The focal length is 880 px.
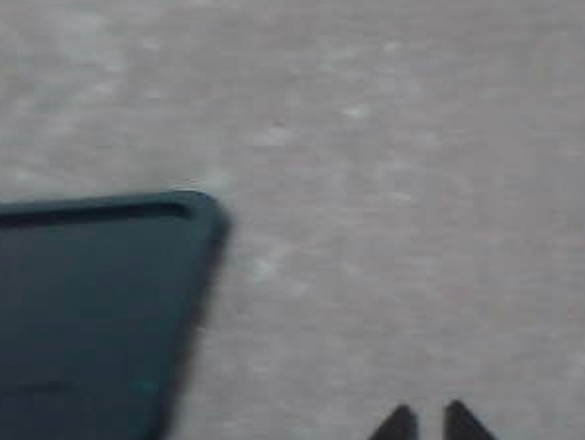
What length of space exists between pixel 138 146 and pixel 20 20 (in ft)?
0.766

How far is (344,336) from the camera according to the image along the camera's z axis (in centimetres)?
31.6

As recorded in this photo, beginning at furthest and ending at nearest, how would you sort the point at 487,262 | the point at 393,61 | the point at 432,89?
1. the point at 393,61
2. the point at 432,89
3. the point at 487,262

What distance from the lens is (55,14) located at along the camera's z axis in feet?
2.111

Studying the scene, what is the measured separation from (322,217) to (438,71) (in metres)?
0.152

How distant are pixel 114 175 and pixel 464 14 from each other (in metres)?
0.253

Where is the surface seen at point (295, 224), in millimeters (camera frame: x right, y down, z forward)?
(1, 2, 381)

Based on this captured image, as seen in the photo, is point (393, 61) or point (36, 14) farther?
point (36, 14)

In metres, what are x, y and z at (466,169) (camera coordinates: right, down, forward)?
(0.079, -0.023, 0.398)

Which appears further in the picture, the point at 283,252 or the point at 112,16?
the point at 112,16

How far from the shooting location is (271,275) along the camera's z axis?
35.3 cm

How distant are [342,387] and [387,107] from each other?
20.8 cm

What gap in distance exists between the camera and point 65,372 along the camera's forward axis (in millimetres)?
319

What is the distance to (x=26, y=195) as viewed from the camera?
0.435 m

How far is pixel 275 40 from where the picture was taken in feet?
1.840

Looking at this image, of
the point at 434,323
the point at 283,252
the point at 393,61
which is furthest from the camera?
the point at 393,61

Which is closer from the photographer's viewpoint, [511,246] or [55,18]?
[511,246]

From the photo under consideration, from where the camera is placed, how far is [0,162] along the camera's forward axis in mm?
466

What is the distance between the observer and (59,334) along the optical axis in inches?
13.28

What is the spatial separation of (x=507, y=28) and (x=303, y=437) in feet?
1.110

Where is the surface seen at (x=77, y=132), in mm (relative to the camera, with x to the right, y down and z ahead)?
(-110, -45, 484)

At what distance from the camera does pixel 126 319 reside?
1.112 ft

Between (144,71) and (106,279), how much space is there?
0.212 meters
